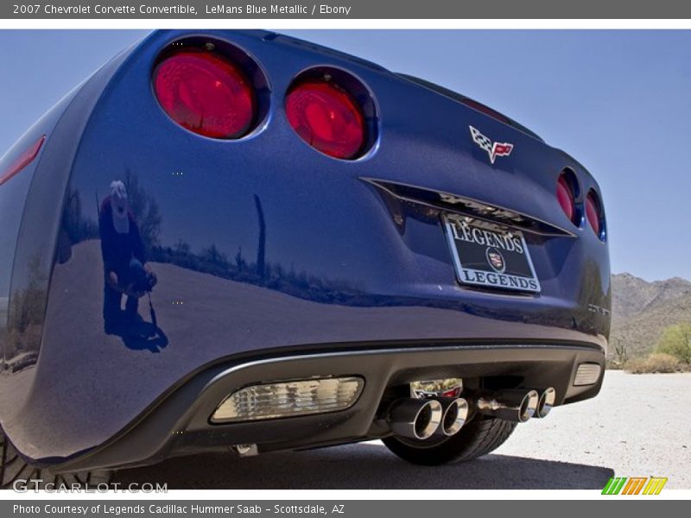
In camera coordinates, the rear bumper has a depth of 7.3 ft.
